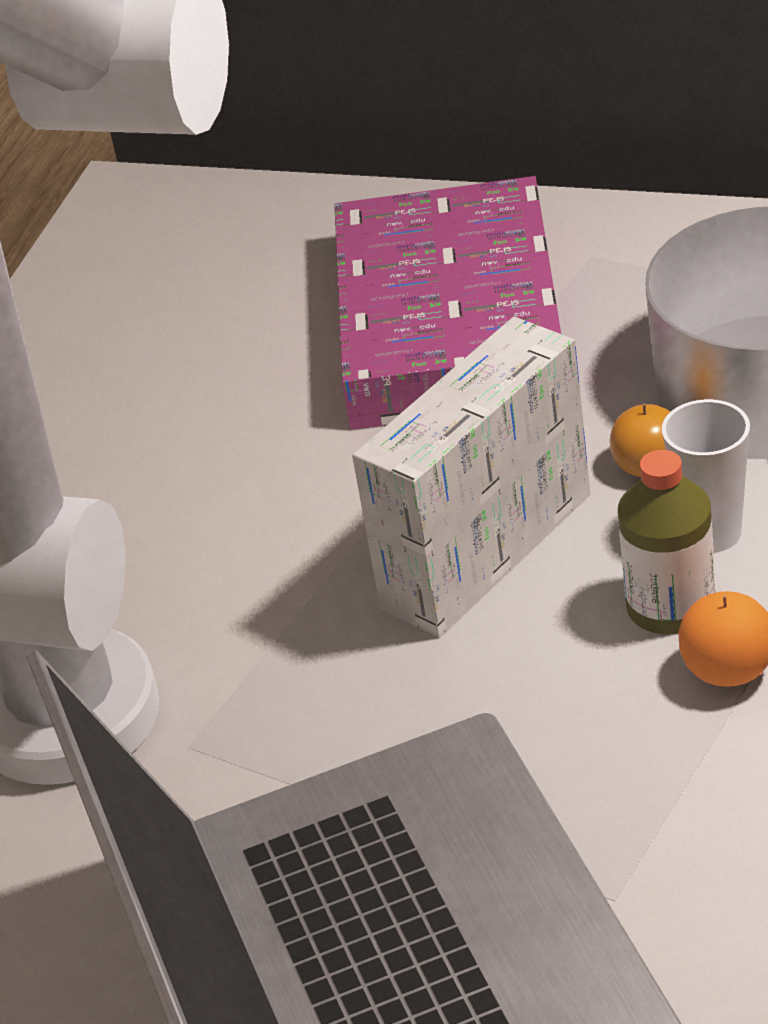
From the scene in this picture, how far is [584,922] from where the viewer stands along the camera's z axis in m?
1.573

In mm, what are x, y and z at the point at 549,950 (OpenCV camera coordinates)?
(110, 292, 1559)

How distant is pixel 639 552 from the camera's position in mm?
1739

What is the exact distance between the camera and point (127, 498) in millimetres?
1995

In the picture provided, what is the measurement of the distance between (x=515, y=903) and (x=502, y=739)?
0.153 metres

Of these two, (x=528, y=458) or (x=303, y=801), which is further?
(x=528, y=458)

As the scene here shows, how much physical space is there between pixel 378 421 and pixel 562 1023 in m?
0.660

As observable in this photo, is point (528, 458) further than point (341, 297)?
No

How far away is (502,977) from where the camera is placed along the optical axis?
1.547 m

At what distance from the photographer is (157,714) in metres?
1.794

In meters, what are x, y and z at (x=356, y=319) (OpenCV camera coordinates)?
(-0.024, -0.169, 2.053)

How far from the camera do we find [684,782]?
1670mm

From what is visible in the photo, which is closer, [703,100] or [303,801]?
[303,801]

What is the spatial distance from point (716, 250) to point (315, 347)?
0.372 metres

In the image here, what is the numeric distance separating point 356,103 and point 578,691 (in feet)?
2.745

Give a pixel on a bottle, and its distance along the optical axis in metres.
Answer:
[665, 544], 1.724 metres

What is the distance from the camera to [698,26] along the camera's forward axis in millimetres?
2188

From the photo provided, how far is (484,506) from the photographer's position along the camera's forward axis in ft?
5.897
